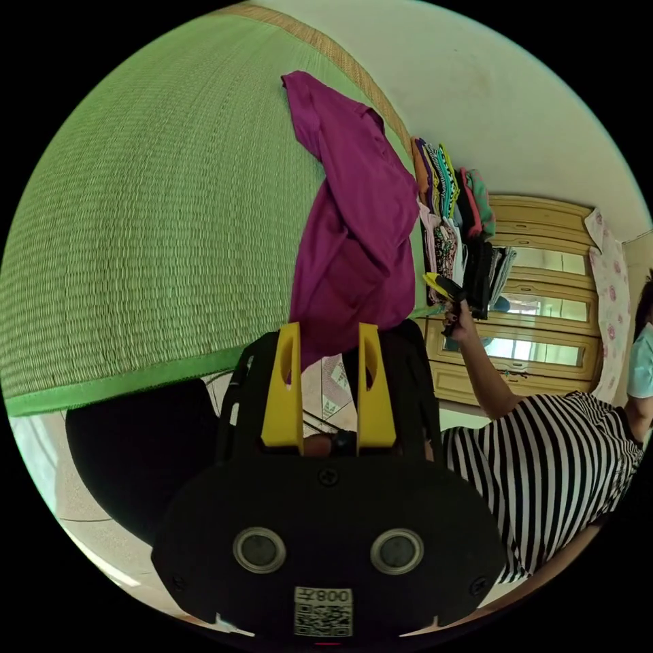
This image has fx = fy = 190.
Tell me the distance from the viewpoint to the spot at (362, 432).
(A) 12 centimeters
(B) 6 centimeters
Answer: (B)
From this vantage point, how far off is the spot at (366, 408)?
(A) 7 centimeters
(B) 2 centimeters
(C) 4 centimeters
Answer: (A)
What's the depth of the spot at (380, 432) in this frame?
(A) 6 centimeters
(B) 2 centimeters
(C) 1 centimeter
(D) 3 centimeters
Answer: (A)
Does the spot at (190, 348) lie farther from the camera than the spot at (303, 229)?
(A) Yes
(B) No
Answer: (B)
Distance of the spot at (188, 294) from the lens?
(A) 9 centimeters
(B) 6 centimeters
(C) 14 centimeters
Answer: (C)
